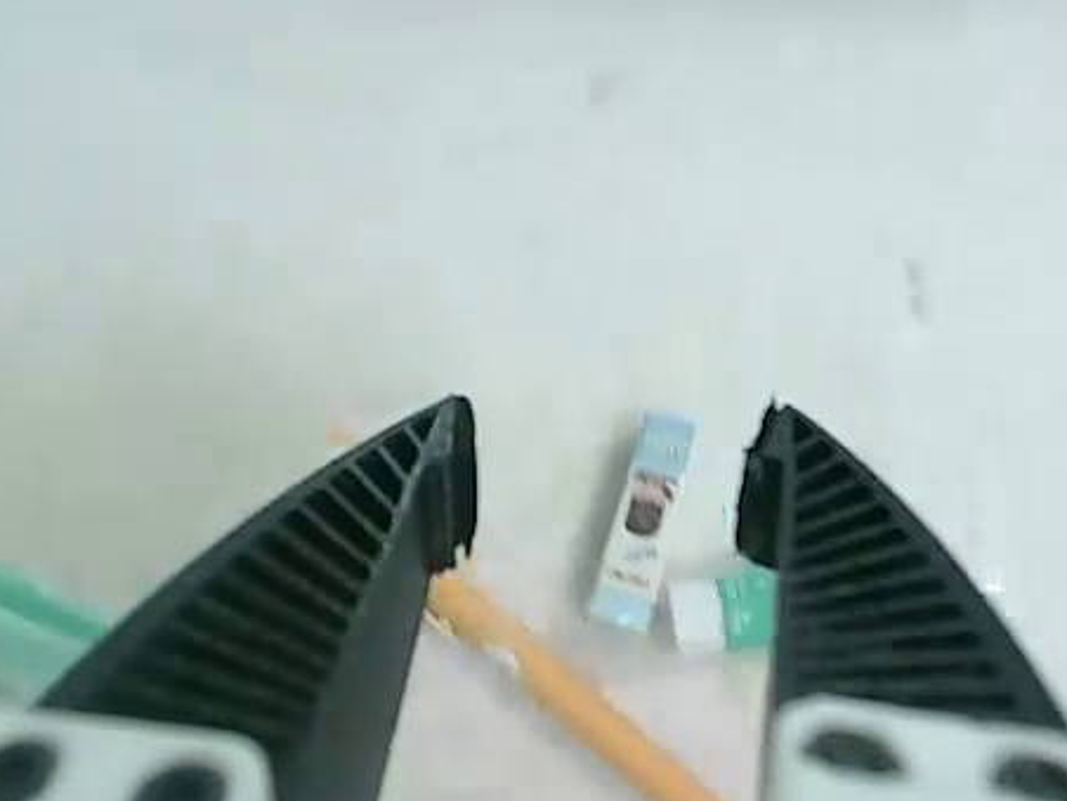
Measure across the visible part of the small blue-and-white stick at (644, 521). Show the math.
Physical span ≈ 6.2 cm
Opposite edges: (616, 624), (674, 417)
Span in pixels = √((674 − 616)² + (624 − 417)²) = 215 px
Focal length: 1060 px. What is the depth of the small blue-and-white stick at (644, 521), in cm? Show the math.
Depth = focal length × physical span ÷ span in pixels = 1060 × 6.2 ÷ 215 = 30.6 cm
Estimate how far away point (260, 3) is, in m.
0.46
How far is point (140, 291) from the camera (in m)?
0.39
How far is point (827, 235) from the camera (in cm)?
36.0
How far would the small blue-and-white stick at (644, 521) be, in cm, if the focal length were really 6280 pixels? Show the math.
Depth = focal length × physical span ÷ span in pixels = 6280 × 6.2 ÷ 215 = 181.1 cm
